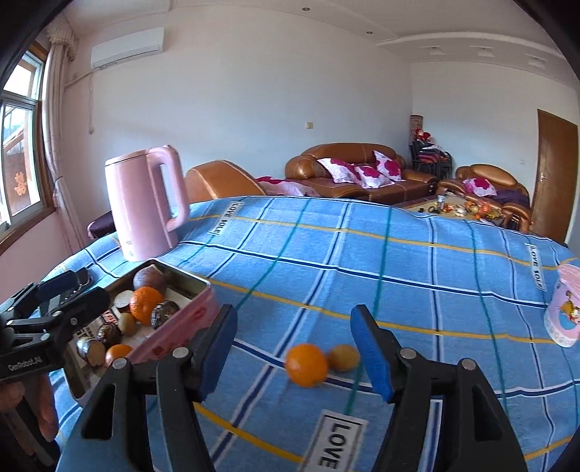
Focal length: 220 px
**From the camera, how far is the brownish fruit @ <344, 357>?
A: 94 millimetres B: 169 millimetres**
B

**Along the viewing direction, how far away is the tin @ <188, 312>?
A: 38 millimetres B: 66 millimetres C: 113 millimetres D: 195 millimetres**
D

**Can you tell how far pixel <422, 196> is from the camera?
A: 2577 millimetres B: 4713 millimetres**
A

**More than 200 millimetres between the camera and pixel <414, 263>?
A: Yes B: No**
A

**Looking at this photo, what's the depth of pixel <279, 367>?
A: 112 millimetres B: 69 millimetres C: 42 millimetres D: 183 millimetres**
D

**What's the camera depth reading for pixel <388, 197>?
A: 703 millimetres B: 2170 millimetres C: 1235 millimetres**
B

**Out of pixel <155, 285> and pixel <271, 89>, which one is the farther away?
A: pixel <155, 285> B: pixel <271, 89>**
B

